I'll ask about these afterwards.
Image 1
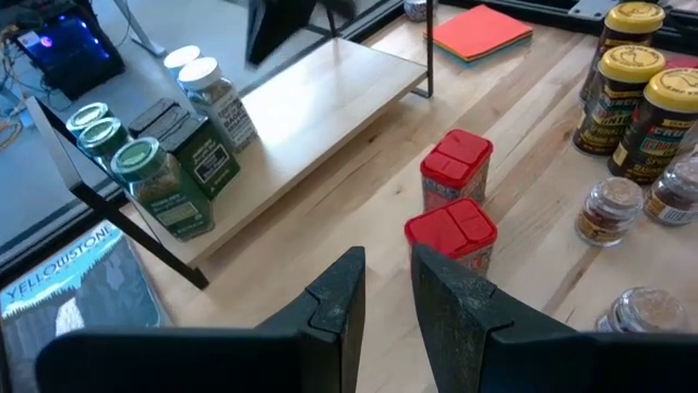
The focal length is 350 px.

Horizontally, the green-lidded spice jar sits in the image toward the left.
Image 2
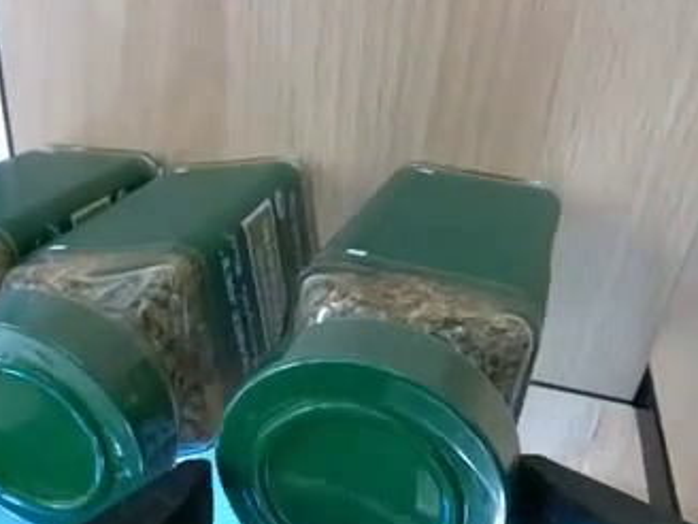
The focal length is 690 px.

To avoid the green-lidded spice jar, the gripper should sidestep right.
